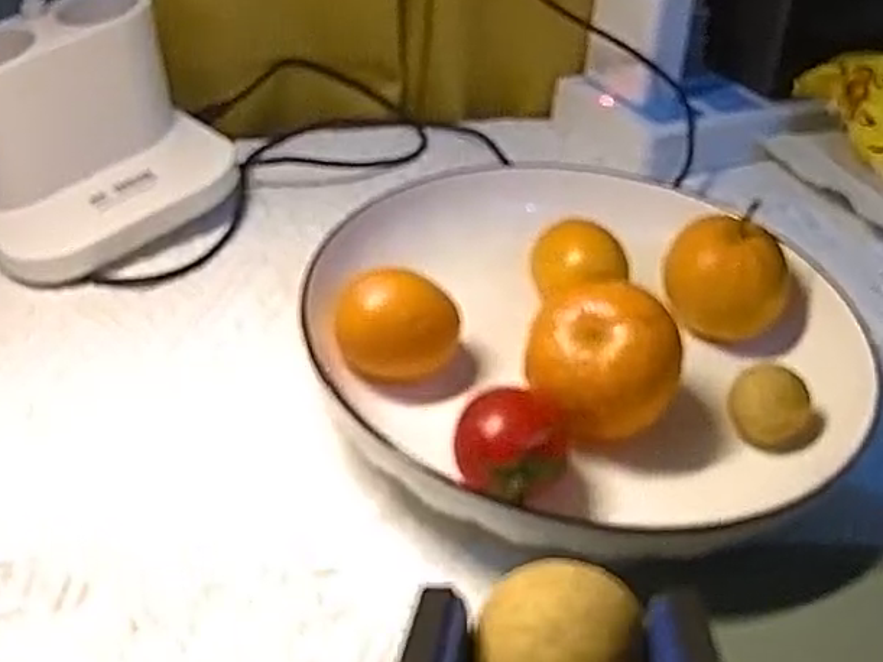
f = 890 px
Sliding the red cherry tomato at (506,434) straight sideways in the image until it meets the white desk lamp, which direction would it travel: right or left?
left
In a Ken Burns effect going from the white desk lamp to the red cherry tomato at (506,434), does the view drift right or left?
right
